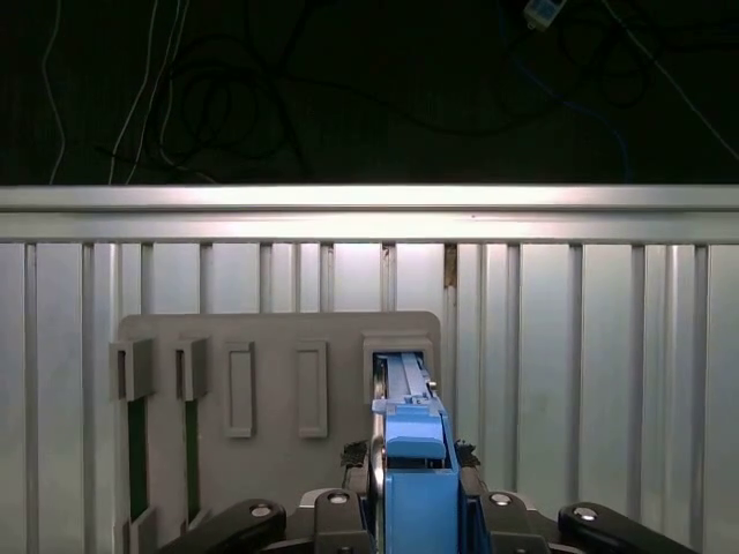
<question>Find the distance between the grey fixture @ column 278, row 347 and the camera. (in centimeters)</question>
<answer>28.7 cm</answer>
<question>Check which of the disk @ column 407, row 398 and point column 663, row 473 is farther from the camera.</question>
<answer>point column 663, row 473</answer>
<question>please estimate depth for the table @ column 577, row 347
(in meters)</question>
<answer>0.293 m</answer>
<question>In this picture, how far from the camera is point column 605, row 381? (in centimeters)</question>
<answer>29.2 cm</answer>
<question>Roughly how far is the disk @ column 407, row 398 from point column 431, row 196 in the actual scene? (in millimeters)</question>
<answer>156 mm</answer>
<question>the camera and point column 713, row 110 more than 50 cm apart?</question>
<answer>yes</answer>
